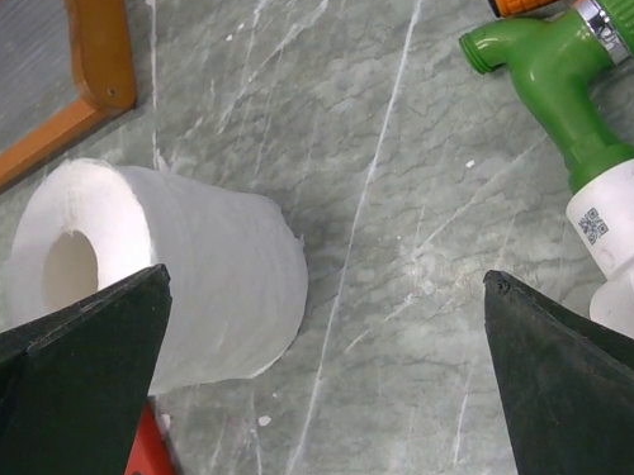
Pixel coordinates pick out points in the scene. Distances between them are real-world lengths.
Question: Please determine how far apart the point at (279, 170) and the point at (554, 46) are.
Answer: Approx. 0.159 m

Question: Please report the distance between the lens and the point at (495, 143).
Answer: Approx. 0.242 m

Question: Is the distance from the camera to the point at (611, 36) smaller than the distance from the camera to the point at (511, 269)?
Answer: Yes

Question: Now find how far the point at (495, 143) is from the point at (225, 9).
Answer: Approx. 0.201 m

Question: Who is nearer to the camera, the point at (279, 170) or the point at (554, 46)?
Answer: The point at (554, 46)

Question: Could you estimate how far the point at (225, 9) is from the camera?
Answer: Approx. 0.345 m

